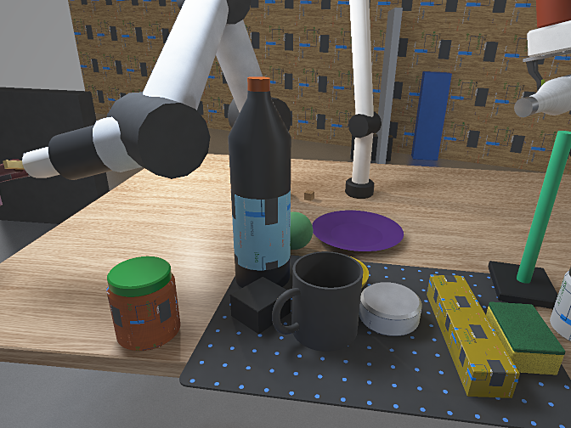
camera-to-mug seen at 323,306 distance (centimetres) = 48.5
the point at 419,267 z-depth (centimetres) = 69.6
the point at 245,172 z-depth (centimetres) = 55.4
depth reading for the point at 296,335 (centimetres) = 53.3
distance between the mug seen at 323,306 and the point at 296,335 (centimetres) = 7.4
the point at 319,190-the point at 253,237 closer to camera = point at 253,237
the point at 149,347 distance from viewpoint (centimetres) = 51.7
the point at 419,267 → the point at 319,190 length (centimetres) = 40.3
